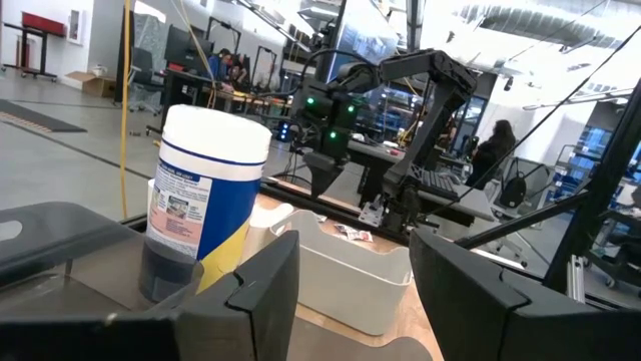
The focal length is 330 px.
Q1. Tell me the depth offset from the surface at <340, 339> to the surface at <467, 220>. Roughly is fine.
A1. 879 millimeters

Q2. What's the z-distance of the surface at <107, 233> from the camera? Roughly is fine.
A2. 332 millimeters

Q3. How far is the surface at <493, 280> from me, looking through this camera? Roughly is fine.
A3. 69 millimeters

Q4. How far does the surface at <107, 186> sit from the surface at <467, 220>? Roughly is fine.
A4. 2477 millimeters

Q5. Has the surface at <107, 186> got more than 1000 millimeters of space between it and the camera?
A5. Yep

